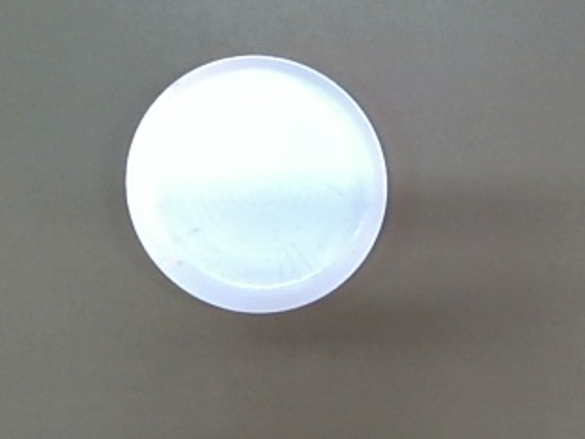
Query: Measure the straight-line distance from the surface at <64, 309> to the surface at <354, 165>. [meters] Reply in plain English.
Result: The surface at <64, 309> and the surface at <354, 165> sit about 0.247 m from each other.
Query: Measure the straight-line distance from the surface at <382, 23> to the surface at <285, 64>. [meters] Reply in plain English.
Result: The surface at <382, 23> and the surface at <285, 64> sit about 0.075 m from each other.
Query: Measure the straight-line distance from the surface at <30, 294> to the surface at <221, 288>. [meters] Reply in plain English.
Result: The surface at <30, 294> and the surface at <221, 288> sit about 0.147 m from each other.
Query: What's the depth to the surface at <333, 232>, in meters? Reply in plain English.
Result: The distance between the lens and the surface at <333, 232> is 0.531 m.
